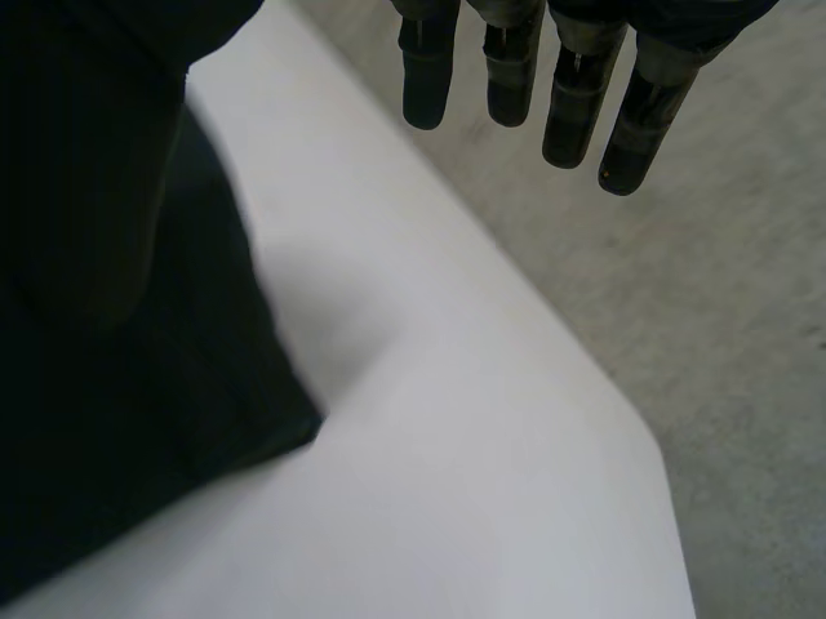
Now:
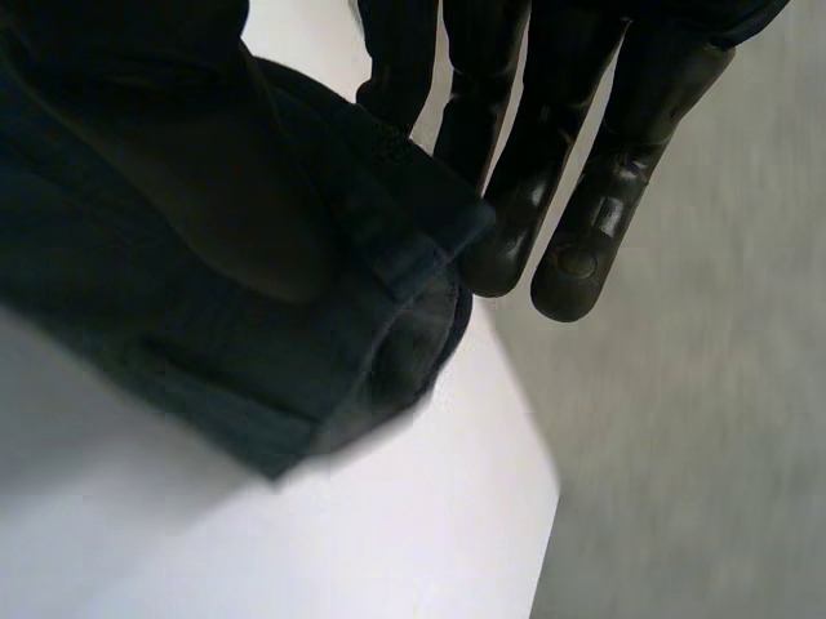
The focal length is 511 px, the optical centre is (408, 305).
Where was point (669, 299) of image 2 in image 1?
[724, 204]
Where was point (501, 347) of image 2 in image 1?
[552, 308]
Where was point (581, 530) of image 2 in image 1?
[689, 473]
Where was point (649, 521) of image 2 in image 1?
[762, 443]
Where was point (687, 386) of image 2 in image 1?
[767, 291]
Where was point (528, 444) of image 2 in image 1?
[613, 401]
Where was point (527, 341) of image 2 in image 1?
[578, 293]
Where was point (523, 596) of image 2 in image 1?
[674, 570]
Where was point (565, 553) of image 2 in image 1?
[678, 501]
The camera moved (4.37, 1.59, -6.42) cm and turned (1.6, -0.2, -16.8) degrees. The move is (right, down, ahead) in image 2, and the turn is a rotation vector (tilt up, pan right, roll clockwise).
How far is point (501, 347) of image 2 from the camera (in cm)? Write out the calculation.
Same point in image 1: (552, 308)
Lens distortion: small
With the camera's turn undone = (552, 308) rotated by (-1.6, 0.2, 16.8) degrees = (545, 364)
Shift in x = 545 - 501 = 44 px
Pixels from centre = 545 - 408 = 137 px
Depth = (focal length * move right - pixels from centre * move ahead) / shift = (511 * 4.37 - 137 * (-6.42)) / 44 = (2233.07 - (-879.54)) / 44 = 3112.61 / 44 = 70.7 cm
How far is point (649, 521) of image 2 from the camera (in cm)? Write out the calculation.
Same point in image 1: (762, 443)
Lens distortion: small
With the camera's turn undone = (762, 443) rotated by (-1.6, 0.2, 16.8) degrees = (711, 557)
Shift in x = 711 - 649 = 62 px
Pixels from centre = 711 - 408 = 303 px
Depth = (focal length * move right - pixels from centre * move ahead) / shift = (511 * 4.37 - 303 * (-6.42)) / 62 = (2233.07 - (-1945.26)) / 62 = 4178.33 / 62 = 67.4 cm
